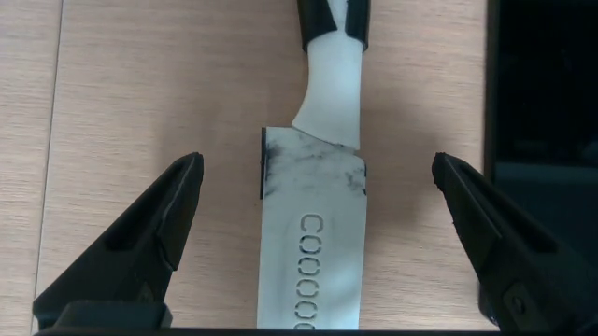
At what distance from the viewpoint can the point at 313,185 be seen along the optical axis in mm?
126

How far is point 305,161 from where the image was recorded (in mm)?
128

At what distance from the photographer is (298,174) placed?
127 millimetres

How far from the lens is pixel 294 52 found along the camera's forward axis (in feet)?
0.513

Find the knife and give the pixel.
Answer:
(313,244)
